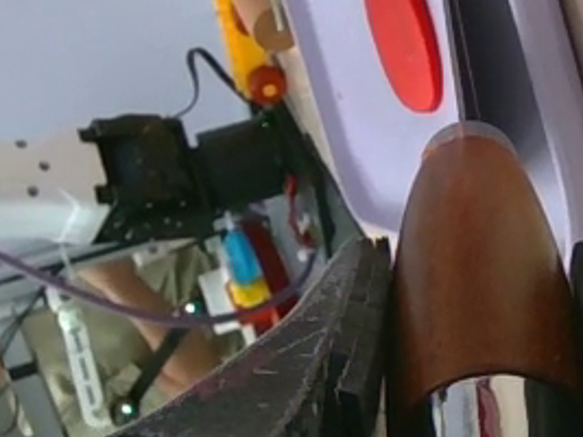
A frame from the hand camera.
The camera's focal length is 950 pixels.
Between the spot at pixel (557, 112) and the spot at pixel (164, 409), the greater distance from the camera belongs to the spot at pixel (557, 112).
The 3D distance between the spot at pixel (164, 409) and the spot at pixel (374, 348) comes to 1.0 inches.
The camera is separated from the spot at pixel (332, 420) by 3.3 inches.
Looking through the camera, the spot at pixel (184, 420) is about 3.4 inches away.
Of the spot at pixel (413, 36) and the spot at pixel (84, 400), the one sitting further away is the spot at pixel (84, 400).
